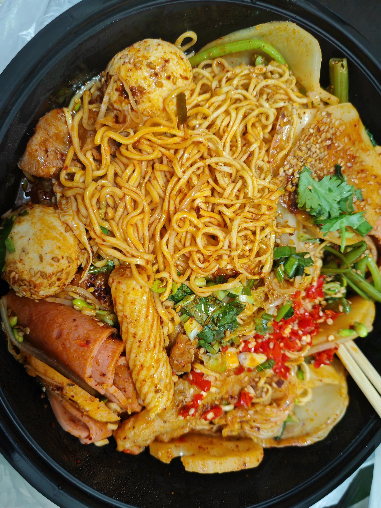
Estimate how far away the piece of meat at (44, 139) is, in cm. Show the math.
Opposite edges: (62, 109), (32, 175)
True size ≈ 3.2 cm
Apparent size = √((62 − 32)² + (175 − 109)²) = 72 px
Focal length ≈ 400 px
Distance = focal length × true size / apparent size = 400 × 3.2 / 72 = 17.8 cm
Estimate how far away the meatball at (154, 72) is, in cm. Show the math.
Opposite edges: (105, 72), (192, 72)
True size ≈ 3.7 cm
Apparent size = 192 − 105 = 87 px
Distance = focal length × true size / apparent size = 400 × 3.7 / 87 = 17.0 cm
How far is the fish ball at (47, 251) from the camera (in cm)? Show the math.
Opposite edges: (38, 204), (38, 299)
True size ≈ 3.9 cm
Apparent size = 299 − 204 = 95 px
Distance = focal length × true size / apparent size = 400 × 3.9 / 95 = 16.4 cm
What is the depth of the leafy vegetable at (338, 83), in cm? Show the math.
Opposite edges: (338, 58), (340, 102)
True size ≈ 2.3 cm
Apparent size = √((340 − 338)² + (102 − 58)²) = 44 px
Distance = focal length × true size / apparent size = 400 × 2.3 / 44 = 20.9 cm
